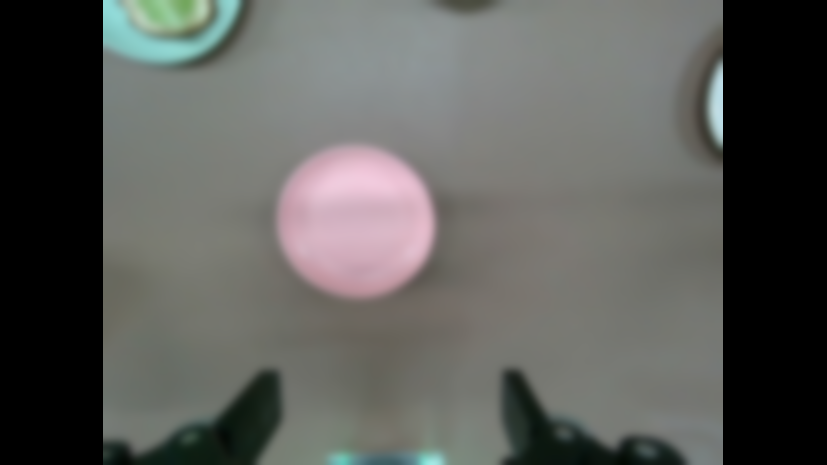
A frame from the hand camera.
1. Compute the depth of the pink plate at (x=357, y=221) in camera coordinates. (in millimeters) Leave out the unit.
494
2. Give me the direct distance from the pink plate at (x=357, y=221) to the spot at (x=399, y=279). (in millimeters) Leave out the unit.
96
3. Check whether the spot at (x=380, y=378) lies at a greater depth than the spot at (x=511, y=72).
Yes.
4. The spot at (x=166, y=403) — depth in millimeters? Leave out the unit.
563
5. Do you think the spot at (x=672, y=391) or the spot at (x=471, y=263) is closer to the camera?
spot at (x=471, y=263)
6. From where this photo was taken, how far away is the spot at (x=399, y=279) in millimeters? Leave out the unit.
505
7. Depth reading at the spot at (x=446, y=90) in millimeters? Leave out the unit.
456
